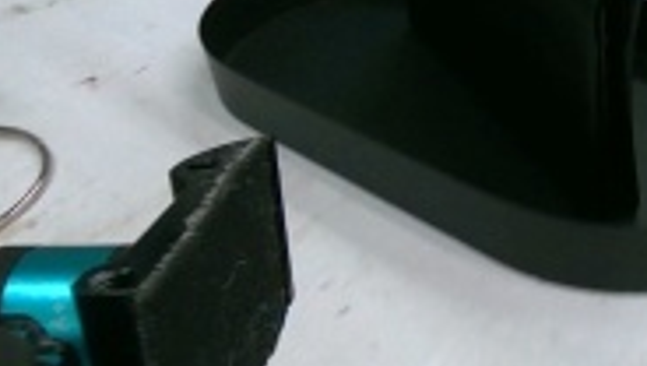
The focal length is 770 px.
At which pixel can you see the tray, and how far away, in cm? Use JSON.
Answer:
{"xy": [536, 241], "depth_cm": 23.9}

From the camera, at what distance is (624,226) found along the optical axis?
0.720 ft

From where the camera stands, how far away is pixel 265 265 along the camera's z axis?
0.10 metres

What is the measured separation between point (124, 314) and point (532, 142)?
246 mm

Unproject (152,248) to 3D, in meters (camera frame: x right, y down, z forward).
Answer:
(-0.017, 0.007, 0.084)

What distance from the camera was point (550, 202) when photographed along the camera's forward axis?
0.915ft

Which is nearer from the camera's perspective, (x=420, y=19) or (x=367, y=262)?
(x=367, y=262)

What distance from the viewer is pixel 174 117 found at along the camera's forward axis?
0.38 metres

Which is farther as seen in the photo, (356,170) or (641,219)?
(356,170)

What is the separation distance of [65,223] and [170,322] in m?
0.26

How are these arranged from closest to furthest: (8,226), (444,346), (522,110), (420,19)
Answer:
(444,346)
(522,110)
(8,226)
(420,19)

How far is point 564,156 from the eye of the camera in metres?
0.27

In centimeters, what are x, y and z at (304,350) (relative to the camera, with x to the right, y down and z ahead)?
(-0.5, 5.3, 24.6)

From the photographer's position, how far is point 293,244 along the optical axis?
0.946ft

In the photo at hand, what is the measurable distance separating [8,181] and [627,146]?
25.8 centimetres

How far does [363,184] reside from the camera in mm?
303

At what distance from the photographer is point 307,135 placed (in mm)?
317

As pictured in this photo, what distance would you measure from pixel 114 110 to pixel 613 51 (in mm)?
252
